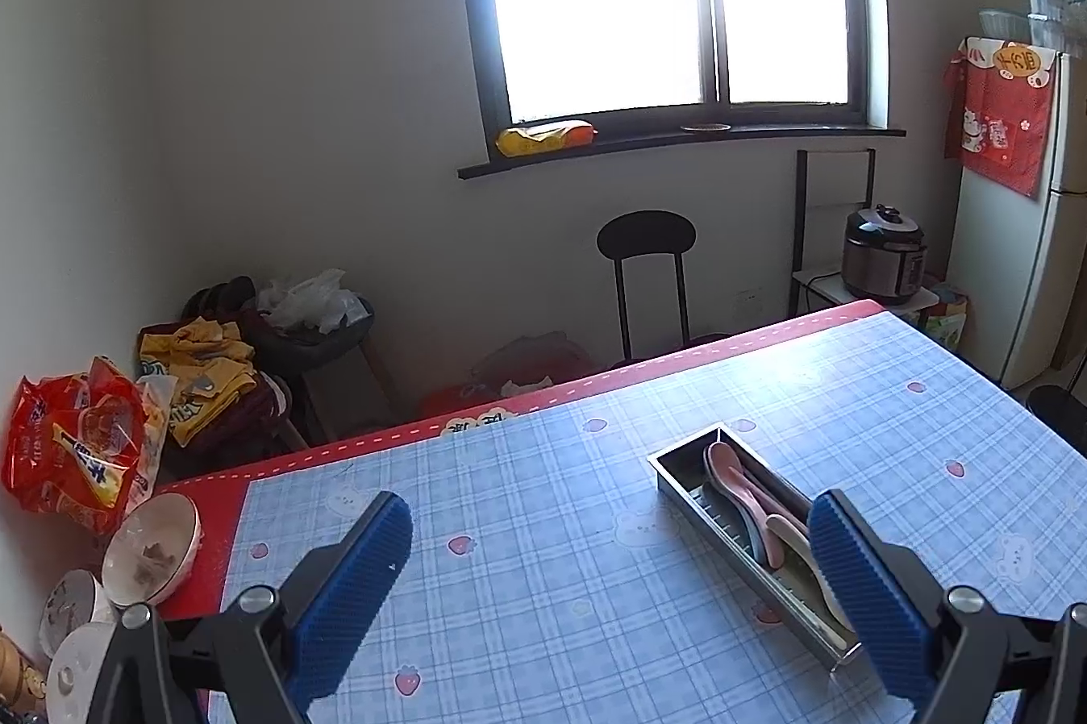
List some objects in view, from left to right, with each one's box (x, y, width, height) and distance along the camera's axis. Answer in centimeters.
- yellow garment: [139, 318, 117, 129], 74.2 cm
- yellow plastic bag: [496, 120, 101, 37], 116.1 cm
- black chair: [597, 210, 123, 154], 121.5 cm
- metal cutlery tray: [648, 425, 213, 243], 39.4 cm
- pink spoon: [706, 442, 79, 128], 49.7 cm
- black chair: [786, 148, 91, 171], 166.5 cm
- electric pressure cooker: [842, 205, 85, 99], 129.9 cm

